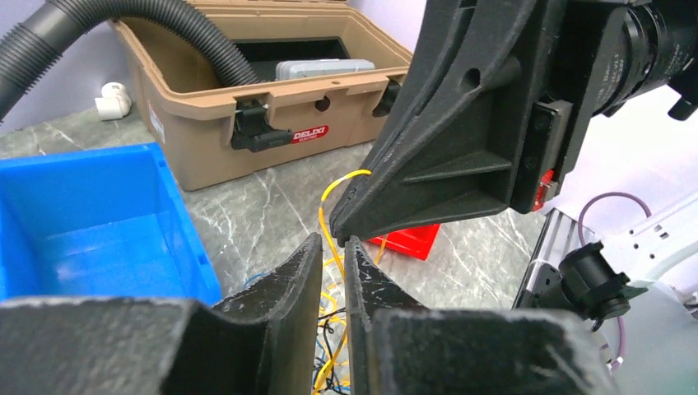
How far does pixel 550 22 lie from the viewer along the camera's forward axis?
4.76 inches

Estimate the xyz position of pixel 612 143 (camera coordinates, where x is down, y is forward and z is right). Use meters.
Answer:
(-0.102, 0.641, 0.483)

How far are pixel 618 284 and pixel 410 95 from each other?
0.441 metres

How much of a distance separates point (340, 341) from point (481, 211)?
1.068 ft

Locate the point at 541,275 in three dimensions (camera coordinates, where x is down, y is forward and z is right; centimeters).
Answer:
(12.9, 60.2, 33.0)

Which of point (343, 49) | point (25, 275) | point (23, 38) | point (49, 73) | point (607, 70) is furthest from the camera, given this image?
point (343, 49)

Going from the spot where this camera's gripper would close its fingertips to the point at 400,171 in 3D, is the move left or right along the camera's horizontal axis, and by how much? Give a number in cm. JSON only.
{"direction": "right", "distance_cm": 2.7}

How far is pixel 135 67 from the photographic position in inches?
18.37

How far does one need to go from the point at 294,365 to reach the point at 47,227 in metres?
0.451

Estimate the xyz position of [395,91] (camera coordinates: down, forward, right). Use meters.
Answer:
(-0.177, 0.583, 0.078)

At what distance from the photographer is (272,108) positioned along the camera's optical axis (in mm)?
447

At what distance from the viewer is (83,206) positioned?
403mm

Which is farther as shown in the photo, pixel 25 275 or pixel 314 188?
pixel 314 188

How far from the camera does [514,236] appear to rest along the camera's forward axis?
662 millimetres

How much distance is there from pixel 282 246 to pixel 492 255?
36.0 centimetres

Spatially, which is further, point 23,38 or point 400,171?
point 23,38

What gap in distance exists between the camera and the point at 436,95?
0.449 feet

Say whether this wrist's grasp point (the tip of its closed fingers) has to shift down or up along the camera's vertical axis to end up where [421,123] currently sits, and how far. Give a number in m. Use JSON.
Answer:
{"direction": "up", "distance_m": 0.047}

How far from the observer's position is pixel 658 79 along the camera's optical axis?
0.169m

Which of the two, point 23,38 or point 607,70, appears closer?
point 607,70

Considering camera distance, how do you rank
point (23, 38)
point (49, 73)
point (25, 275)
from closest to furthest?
1. point (25, 275)
2. point (23, 38)
3. point (49, 73)

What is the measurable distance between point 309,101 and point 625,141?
0.564 metres

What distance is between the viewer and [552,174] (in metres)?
0.154

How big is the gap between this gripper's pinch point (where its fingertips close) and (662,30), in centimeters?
17.3

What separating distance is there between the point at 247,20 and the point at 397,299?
61.7cm

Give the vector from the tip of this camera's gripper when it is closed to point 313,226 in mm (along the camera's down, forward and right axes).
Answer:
(23, 389, -47)

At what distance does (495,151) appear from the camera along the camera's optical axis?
6.09 inches
